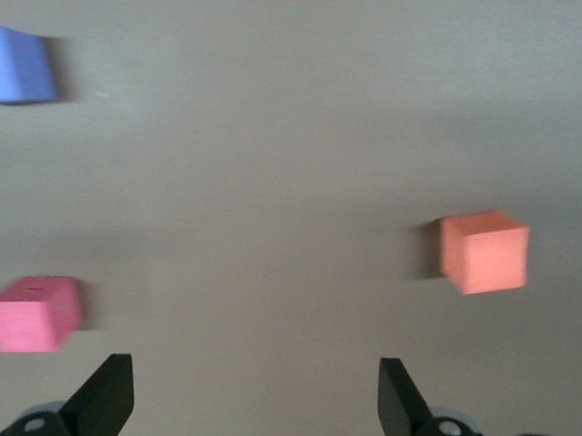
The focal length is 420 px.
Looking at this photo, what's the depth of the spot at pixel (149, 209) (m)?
about 0.443 metres
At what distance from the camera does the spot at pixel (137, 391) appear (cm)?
about 50.8 centimetres
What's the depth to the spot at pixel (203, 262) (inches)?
about 18.2 inches
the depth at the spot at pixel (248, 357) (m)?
about 0.496 metres
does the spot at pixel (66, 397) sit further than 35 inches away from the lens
no
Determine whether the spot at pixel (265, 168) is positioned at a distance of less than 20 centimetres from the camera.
no
